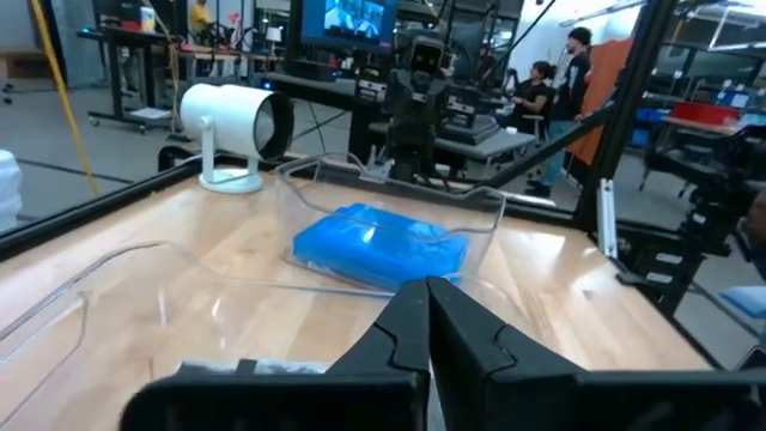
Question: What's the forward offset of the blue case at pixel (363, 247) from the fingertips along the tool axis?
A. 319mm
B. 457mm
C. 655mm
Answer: A.

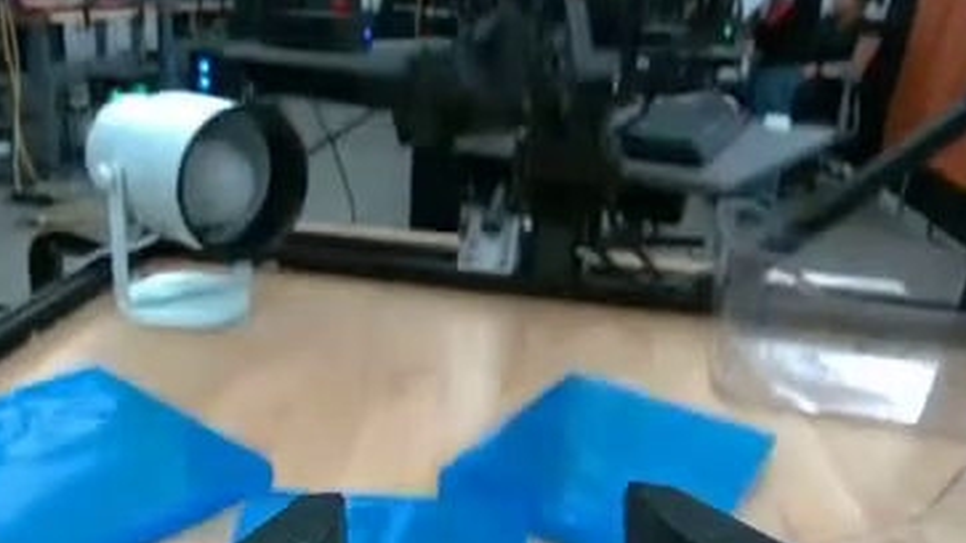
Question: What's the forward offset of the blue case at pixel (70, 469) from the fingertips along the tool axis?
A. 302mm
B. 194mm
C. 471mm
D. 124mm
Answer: A.

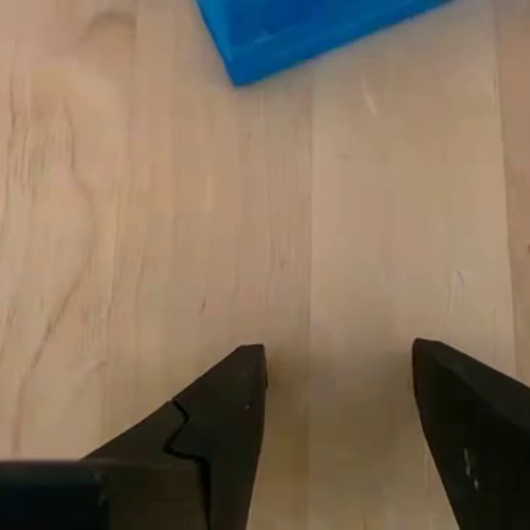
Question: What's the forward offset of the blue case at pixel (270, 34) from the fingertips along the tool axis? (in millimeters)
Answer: 21mm

